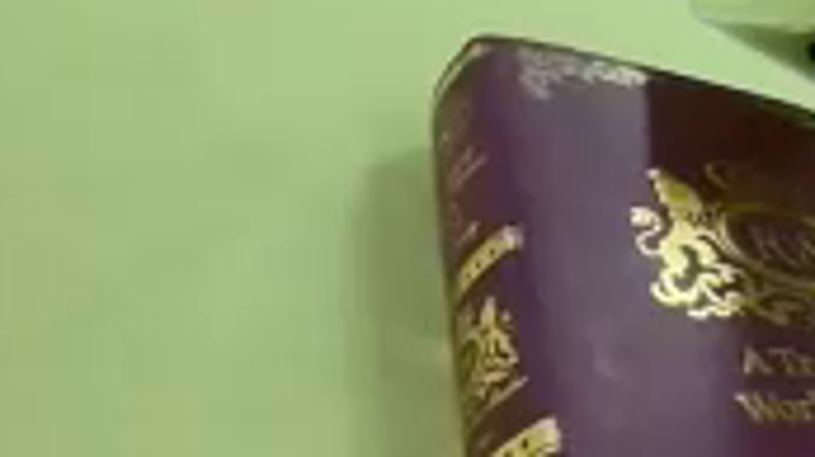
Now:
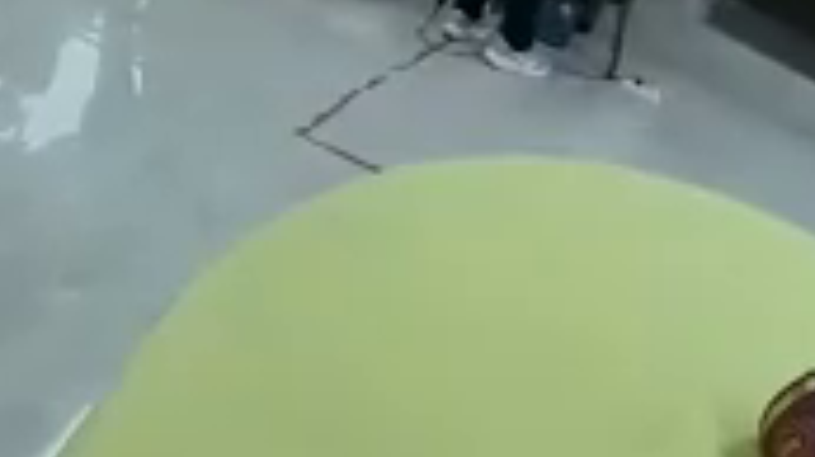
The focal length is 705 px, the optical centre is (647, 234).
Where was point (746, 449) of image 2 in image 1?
[411, 165]
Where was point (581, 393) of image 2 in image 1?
[173, 123]
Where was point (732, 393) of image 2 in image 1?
[405, 100]
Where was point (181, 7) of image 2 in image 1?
out of view
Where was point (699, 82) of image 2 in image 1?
out of view
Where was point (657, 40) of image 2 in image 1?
out of view
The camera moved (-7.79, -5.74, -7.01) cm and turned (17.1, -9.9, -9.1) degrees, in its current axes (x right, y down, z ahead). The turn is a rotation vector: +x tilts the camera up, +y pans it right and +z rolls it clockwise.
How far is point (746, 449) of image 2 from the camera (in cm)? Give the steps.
Same point in image 1: (411, 165)
Lens distortion: small
Corrected for the turn = (411, 165) rotated by (-17.1, 9.9, 9.1) degrees = (536, 349)
Parallax in x = 536 - 746 = -210 px
Pixels from centre = 536 - 647 = -111 px
Depth = (focal length * move right - pixels from centre * move ahead) / parallax = (705 * (-7.79) - (-111) * (-7.01)) / (-210) = (-5491.95 - 778.11) / (-210) = -6270.06 / (-210) = 29.9 cm
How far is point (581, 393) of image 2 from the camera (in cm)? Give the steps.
Same point in image 1: (173, 123)
Lens distortion: too large to triangulate
Depth by eye ~ 28.3 cm
